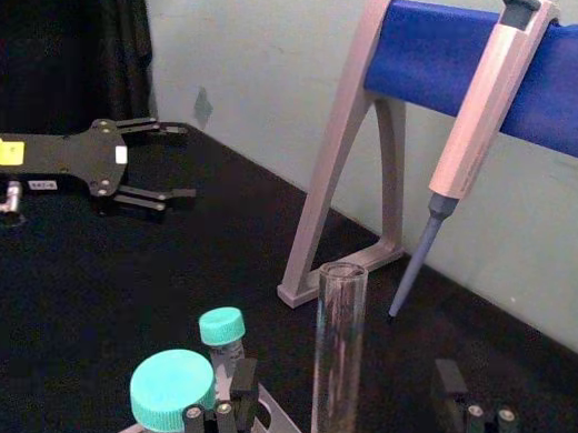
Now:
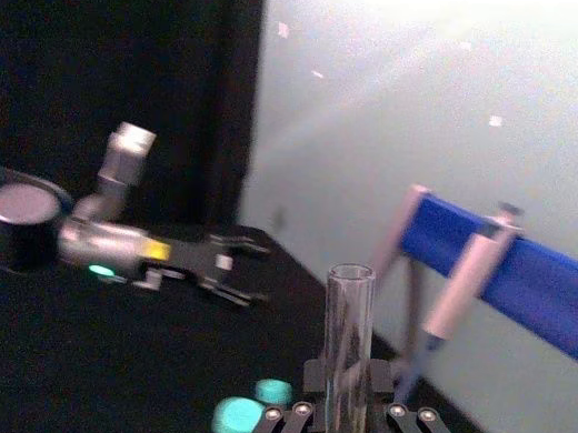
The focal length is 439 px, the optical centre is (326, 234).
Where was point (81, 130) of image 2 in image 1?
out of view
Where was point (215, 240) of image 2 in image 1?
[100, 127]
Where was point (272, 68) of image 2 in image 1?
out of view
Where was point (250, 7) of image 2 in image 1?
out of view
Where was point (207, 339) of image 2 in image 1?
[133, 266]
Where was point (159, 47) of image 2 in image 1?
out of view
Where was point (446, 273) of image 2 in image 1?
[441, 108]
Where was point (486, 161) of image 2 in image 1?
out of view
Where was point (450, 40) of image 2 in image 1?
out of view
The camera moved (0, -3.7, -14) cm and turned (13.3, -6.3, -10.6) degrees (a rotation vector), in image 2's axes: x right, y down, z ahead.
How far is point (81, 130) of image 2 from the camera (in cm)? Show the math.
Match in image 1: out of view, so can't triangulate
Depth ≈ 93.0 cm
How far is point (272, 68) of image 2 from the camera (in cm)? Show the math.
Match in image 1: out of view, so can't triangulate
Depth ≈ 101.5 cm
